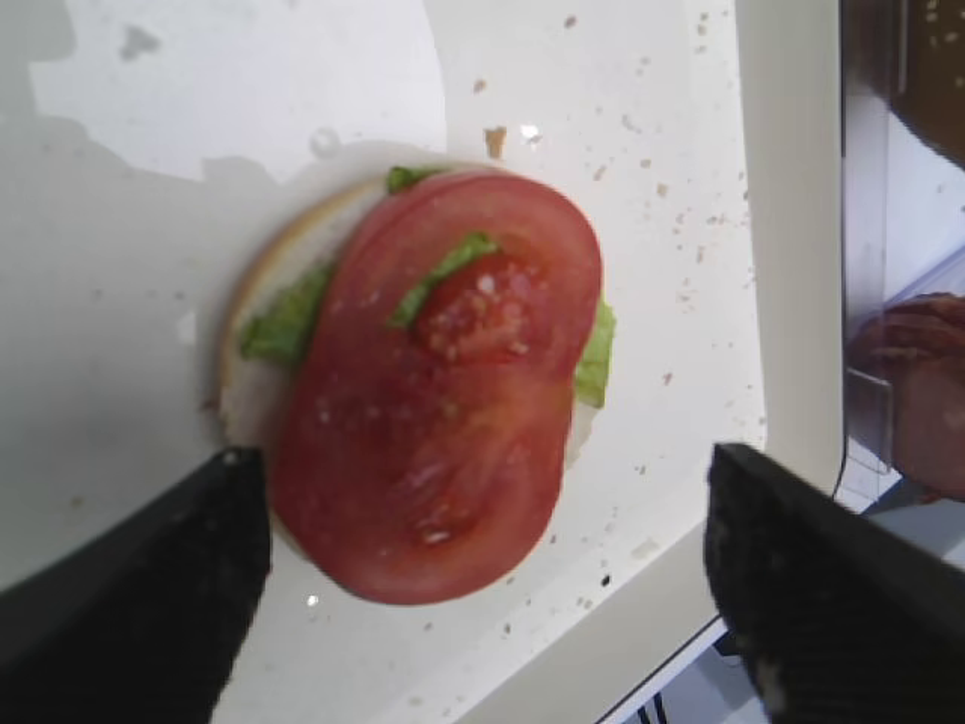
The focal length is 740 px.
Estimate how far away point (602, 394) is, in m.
0.184
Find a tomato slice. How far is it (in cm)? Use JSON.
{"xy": [445, 385], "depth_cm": 14.3}
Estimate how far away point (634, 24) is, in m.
0.176
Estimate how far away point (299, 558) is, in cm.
17.4
